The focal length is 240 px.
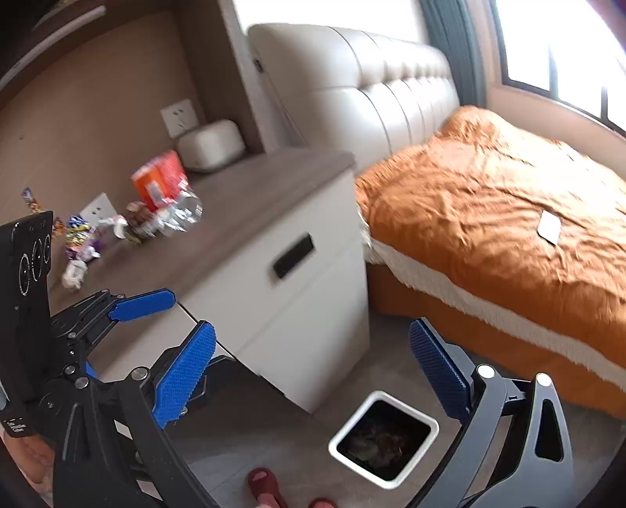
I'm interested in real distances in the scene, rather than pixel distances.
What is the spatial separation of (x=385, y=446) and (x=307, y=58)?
45.12 inches

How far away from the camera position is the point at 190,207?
0.962ft

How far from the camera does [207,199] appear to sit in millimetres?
349

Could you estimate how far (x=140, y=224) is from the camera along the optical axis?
275mm

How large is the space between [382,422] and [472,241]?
59.6 centimetres

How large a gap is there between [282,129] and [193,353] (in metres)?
0.660

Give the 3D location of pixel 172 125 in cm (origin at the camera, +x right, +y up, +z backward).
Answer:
(-34.6, 32.7, -45.7)

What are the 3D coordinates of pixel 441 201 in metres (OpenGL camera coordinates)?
(0.387, 0.166, -0.631)

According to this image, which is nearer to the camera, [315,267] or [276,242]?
[276,242]

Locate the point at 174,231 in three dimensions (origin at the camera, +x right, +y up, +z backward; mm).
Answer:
(-184, 35, -284)

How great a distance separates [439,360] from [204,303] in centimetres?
25.1

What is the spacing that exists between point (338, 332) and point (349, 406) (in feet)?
1.358

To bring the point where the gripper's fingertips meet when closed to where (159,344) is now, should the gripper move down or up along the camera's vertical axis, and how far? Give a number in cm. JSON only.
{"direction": "down", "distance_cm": 6.1}

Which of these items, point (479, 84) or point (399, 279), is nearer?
point (399, 279)

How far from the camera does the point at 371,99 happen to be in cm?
66.5

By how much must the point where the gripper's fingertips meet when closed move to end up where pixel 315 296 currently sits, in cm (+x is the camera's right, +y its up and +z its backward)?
(0.4, -3.5, -29.6)

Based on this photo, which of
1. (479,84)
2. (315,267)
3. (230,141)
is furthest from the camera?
(479,84)

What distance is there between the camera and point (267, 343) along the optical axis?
1.225ft

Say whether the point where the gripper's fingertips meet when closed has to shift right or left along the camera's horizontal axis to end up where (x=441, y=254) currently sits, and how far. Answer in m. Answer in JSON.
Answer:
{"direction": "right", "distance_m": 0.326}

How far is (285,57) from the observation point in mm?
473

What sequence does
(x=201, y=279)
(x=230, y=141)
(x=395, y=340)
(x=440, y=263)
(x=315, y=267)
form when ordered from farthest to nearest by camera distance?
(x=395, y=340)
(x=440, y=263)
(x=230, y=141)
(x=315, y=267)
(x=201, y=279)

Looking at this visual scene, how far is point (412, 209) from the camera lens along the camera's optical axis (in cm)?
63.4

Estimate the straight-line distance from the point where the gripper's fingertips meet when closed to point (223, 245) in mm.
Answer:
153

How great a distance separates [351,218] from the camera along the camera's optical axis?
0.420 metres

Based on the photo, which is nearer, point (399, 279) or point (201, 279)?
point (201, 279)

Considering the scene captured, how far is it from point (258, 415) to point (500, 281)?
927mm

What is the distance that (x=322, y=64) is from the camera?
51.3cm
